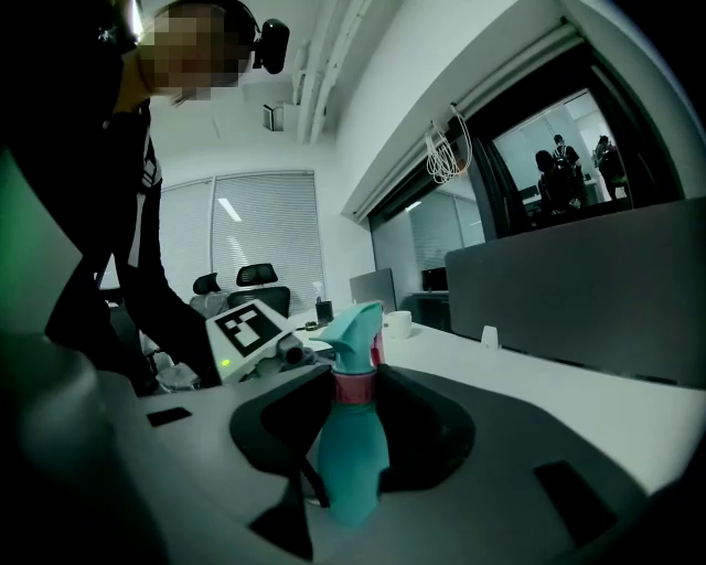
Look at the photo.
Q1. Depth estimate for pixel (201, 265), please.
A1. Maybe 1.33 m.

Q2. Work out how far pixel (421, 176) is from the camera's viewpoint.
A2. Pixel (421, 176) sits about 1.11 m away.

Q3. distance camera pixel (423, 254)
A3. Approximately 1.80 m.

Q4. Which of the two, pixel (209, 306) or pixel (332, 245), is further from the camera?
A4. Pixel (332, 245) is more distant.

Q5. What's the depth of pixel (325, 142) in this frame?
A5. Approximately 1.72 m.

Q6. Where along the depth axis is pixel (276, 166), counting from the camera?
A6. Around 1.56 m.

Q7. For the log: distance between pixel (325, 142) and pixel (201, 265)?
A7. 2.03 m or so.

